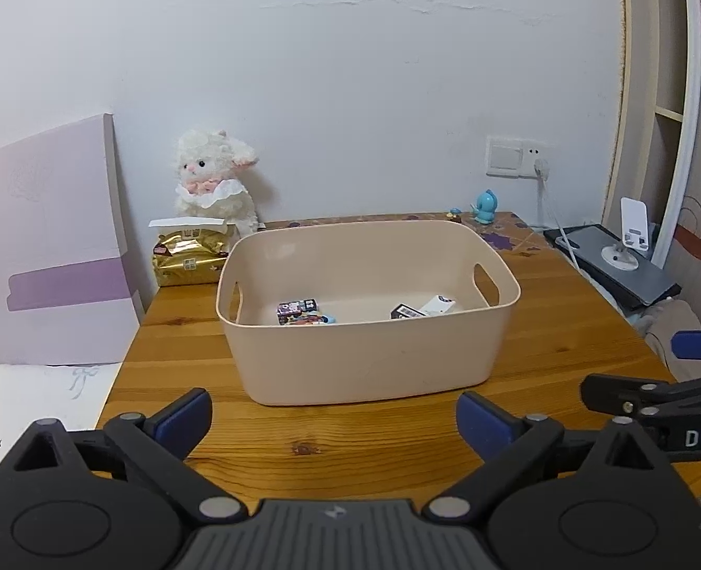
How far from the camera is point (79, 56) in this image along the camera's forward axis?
1.799 feet

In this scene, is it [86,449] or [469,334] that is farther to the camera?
[469,334]

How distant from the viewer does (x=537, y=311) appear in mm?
528

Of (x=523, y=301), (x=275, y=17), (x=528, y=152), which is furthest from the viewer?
(x=528, y=152)

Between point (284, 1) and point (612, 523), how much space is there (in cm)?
80.1

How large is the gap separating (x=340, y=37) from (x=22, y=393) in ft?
3.507

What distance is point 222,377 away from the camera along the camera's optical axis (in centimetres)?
42.8

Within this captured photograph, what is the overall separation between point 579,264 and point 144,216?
0.956 metres

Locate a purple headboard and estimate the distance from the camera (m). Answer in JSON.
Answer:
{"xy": [20, 251], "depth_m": 0.640}

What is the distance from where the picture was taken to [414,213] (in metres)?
0.840

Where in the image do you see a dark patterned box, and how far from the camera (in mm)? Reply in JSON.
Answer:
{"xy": [297, 308], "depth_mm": 497}

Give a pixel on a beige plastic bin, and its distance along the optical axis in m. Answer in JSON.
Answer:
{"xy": [366, 361], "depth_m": 0.345}

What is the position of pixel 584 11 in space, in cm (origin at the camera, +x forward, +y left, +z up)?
(61.7, -55.2, 64.2)

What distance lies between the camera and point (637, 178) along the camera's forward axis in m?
0.838

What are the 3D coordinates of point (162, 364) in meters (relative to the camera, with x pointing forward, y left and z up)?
(0.445, 0.236, -0.098)

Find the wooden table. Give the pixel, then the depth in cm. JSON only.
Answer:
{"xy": [570, 324], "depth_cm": 50.0}

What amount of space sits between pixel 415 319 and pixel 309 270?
8.75 inches

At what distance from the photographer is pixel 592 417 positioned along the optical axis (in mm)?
358

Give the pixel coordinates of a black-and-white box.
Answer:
(408,311)

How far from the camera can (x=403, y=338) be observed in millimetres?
333

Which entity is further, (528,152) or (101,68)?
(528,152)

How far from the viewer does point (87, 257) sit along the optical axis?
675mm

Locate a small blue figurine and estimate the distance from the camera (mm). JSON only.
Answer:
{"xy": [484, 206], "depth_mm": 779}
